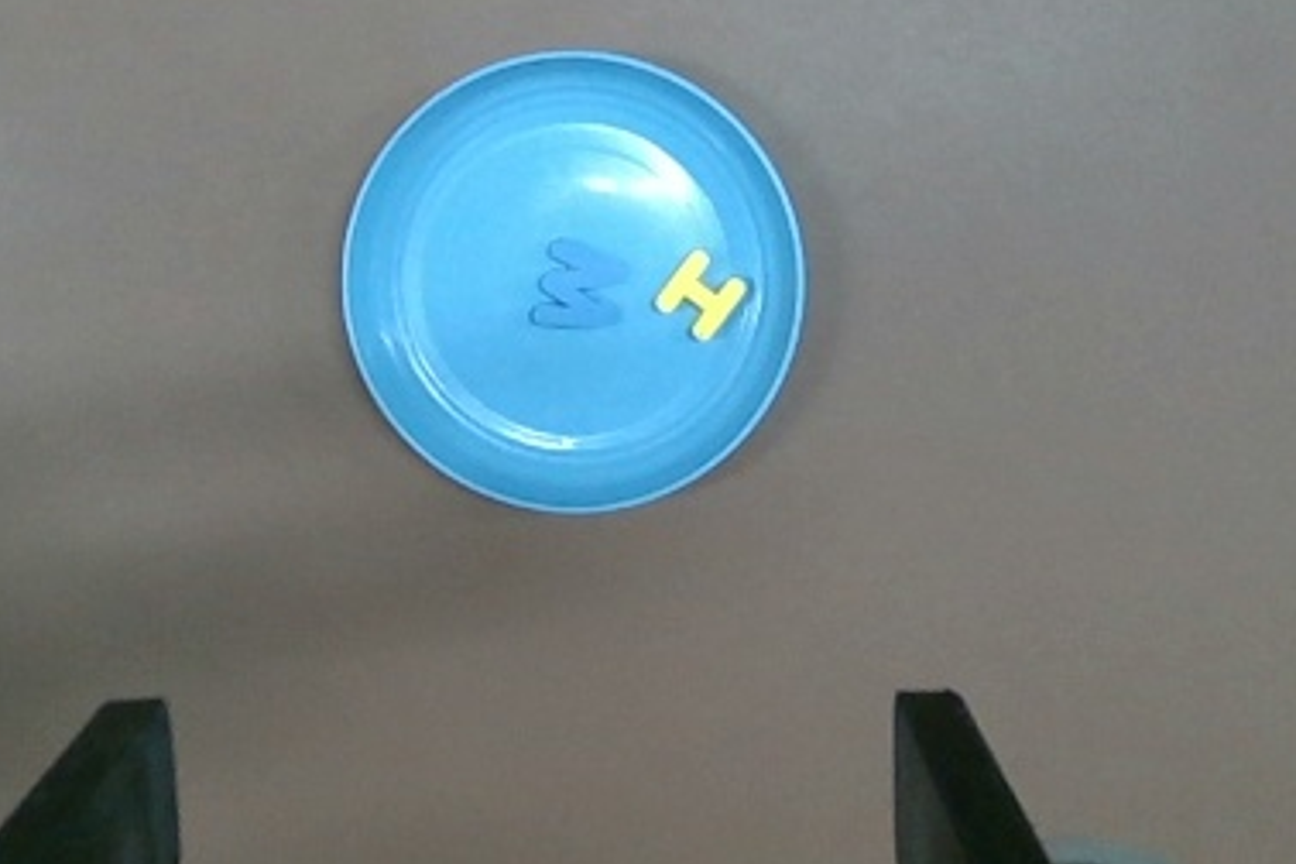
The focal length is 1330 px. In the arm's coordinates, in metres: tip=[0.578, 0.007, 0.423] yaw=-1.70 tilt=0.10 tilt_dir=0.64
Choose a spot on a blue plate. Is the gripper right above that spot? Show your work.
Blue plate: pixel (574, 269)
Spot straight below the gripper: (657, 331)
Gap right in the image ~ -0.036 m
Gap up in the image ~ 0.028 m
Image right, in the arm's axes = (cos(yaw), sin(yaw)) = (cos(-1.70), sin(-1.70)) = (-0.129, -0.992)
Image up, in the arm's axes = (-sin(yaw), cos(yaw)) = (0.992, -0.129)
Move = gap right * image right + gap up * image up = -0.036 * (-0.129, -0.992) + 0.028 * (0.992, -0.129) = (0.032, 0.032) m
Target = tip + move = (0.578, 0.007) + (0.032, 0.032) = (0.610, 0.039) m
Length of the move = sqrt(0.032**2 + 0.032**2) = 0.045 m
Lined up (within 0.02 m)? 0.045 >= 0.02, so no
